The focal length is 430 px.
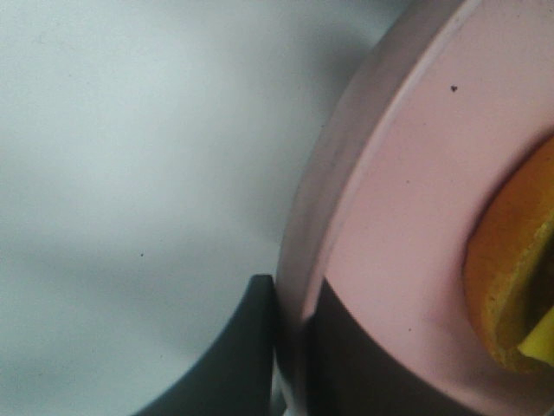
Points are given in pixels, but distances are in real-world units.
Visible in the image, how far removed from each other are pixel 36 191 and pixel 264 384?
0.138 meters

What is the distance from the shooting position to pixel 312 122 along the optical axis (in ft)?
0.780

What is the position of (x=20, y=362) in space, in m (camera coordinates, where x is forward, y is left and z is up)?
(0.183, 0.108, -0.072)

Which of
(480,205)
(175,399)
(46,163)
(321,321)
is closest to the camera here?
(175,399)

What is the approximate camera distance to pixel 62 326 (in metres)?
0.189

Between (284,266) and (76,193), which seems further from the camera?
(76,193)

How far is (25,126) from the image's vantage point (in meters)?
0.160

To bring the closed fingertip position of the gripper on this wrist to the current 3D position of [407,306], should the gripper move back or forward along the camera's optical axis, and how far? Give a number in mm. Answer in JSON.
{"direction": "forward", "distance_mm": 22}

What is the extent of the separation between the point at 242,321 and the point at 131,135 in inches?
4.70

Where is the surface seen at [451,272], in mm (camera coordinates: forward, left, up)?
(149, -59, -28)

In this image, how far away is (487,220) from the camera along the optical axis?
14.6 cm

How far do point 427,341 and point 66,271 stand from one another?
5.68 inches

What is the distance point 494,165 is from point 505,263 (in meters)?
0.031

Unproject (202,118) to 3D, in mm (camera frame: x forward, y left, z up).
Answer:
(200, 35, 34)

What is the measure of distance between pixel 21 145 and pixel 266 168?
111 mm

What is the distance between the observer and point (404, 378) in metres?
0.073

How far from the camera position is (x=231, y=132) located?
211 mm

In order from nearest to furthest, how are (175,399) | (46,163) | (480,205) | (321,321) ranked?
(175,399), (321,321), (480,205), (46,163)

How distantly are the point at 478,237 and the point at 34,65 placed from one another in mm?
167

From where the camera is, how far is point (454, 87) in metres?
0.117

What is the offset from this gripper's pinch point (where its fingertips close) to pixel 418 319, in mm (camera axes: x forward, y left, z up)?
(26, -47, -12)

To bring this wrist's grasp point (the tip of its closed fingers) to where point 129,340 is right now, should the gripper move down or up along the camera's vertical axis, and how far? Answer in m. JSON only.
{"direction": "down", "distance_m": 0.040}

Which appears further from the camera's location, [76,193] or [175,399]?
[76,193]

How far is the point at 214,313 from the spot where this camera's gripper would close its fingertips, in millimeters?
124

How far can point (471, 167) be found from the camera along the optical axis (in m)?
0.135

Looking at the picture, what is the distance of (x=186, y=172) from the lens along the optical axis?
202mm

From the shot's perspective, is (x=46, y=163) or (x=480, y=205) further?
(x=46, y=163)
